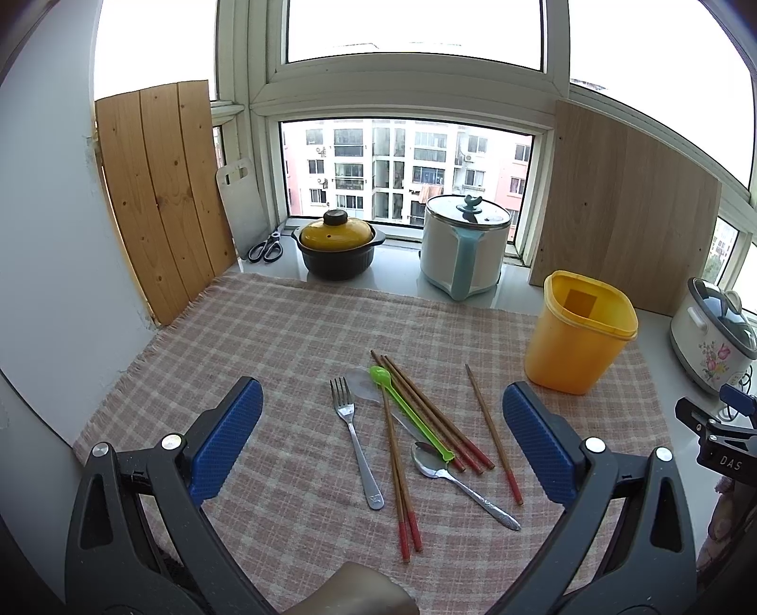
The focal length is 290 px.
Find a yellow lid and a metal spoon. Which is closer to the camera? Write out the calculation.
Yellow lid: at (332, 233), depth ≈ 54.6 cm
Metal spoon: at (432, 466), depth ≈ 28.3 cm
Compare the depths: 28.3 < 54.6
Closer: metal spoon
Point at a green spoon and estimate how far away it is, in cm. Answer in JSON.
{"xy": [379, 374], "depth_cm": 39.0}
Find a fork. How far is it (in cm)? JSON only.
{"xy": [340, 391], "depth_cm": 37.3}
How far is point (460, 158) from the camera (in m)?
0.613
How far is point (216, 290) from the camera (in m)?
0.554
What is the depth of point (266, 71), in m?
0.505
